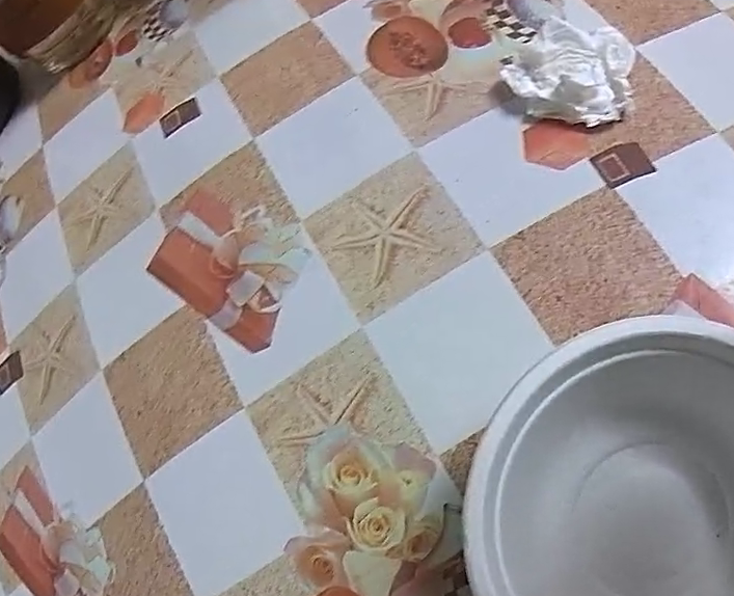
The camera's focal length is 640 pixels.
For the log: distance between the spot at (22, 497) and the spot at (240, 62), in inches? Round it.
11

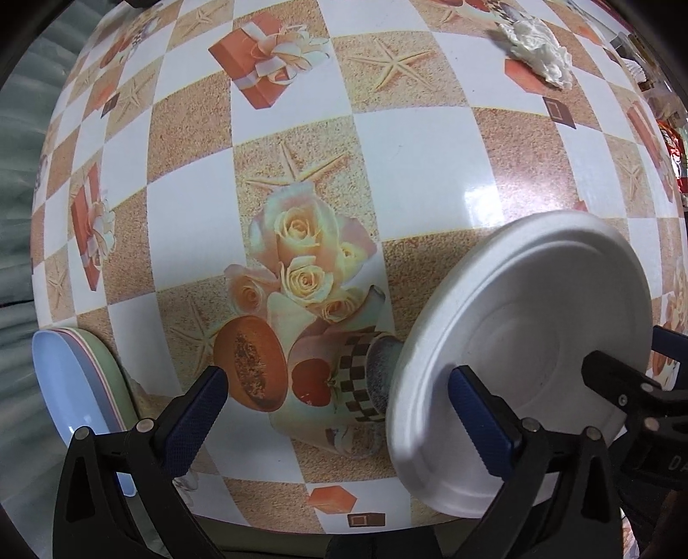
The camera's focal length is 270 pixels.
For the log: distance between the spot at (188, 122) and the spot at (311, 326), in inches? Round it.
6

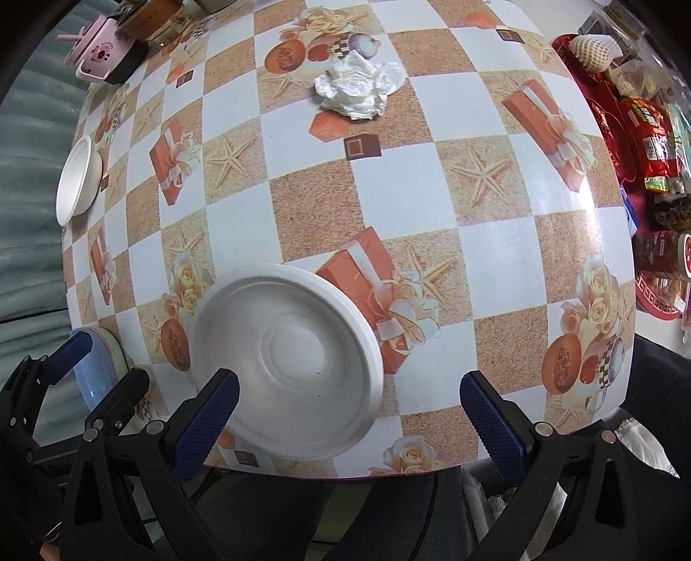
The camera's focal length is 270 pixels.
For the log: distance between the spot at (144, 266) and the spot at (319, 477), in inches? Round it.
11

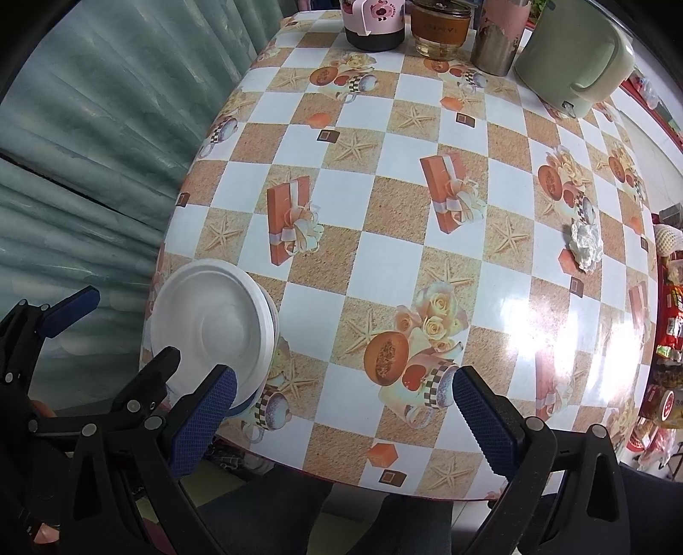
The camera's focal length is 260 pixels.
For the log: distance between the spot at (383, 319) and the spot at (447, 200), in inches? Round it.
5

